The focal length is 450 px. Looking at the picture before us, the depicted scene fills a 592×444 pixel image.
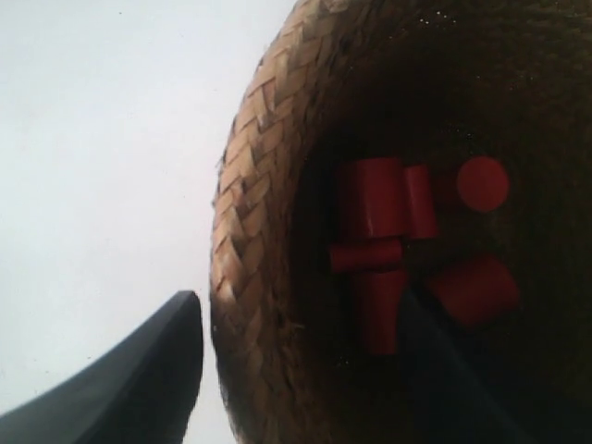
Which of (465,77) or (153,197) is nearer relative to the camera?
(465,77)

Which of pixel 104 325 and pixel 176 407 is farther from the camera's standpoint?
pixel 104 325

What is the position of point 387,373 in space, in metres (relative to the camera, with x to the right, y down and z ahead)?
(0.066, 0.123, 0.328)

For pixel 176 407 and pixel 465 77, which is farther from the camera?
pixel 465 77

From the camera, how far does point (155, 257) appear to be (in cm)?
33.0

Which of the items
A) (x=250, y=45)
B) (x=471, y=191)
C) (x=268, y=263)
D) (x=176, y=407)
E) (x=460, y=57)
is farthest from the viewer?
(x=250, y=45)

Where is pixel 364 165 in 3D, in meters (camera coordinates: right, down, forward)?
(0.049, -0.025, 0.314)

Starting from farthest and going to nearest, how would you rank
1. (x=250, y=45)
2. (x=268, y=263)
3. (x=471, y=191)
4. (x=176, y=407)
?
(x=250, y=45) > (x=471, y=191) > (x=268, y=263) > (x=176, y=407)

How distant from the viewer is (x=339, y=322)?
0.34 metres

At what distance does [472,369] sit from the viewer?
0.08m

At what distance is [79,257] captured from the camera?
0.32m

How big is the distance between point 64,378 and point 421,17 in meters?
0.31

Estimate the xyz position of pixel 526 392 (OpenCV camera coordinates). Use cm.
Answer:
(3.6, 3.0, 7.2)

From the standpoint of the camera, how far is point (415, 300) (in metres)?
0.11

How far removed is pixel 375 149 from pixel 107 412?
12.23 inches

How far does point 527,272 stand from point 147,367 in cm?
32.8

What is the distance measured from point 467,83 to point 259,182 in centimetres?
22.1

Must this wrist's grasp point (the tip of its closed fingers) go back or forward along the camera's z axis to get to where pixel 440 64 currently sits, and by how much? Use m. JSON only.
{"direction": "forward", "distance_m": 0.144}

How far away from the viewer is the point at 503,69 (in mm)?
264

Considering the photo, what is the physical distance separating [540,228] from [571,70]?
5.00 inches

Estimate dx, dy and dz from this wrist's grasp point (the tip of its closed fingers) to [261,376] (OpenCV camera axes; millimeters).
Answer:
(-10, 11, -8)

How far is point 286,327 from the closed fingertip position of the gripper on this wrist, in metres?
0.03

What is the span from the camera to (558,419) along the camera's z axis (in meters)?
0.06

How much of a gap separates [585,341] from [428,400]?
0.811 ft

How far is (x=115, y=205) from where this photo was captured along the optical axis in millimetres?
331

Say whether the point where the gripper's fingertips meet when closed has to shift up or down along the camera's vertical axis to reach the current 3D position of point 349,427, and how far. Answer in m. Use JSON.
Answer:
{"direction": "down", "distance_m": 0.066}

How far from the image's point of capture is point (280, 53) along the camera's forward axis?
0.12 meters
